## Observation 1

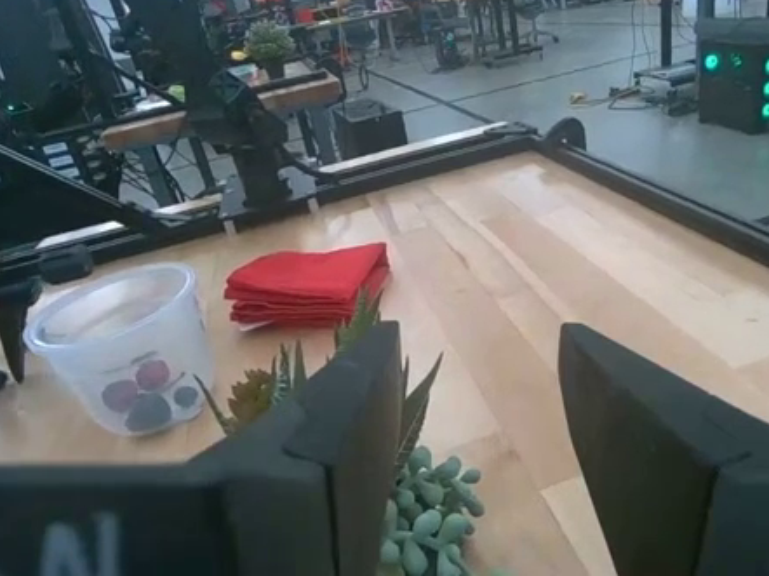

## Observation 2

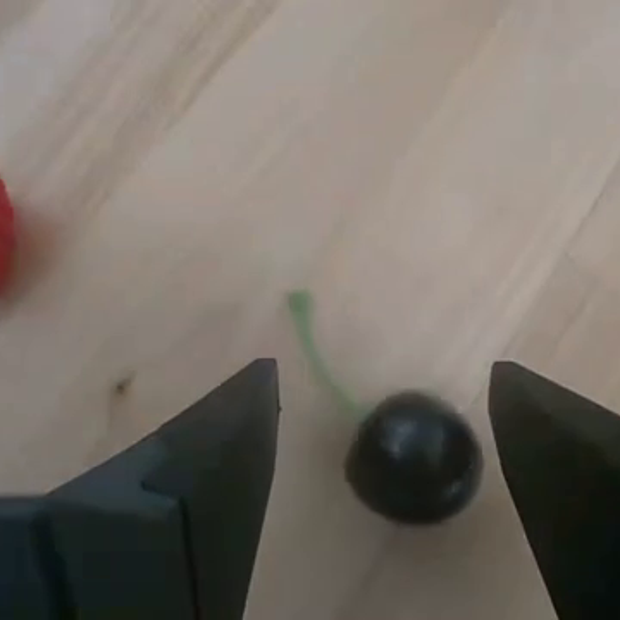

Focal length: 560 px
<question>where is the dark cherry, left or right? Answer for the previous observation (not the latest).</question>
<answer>left</answer>
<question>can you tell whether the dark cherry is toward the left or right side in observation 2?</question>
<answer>right</answer>
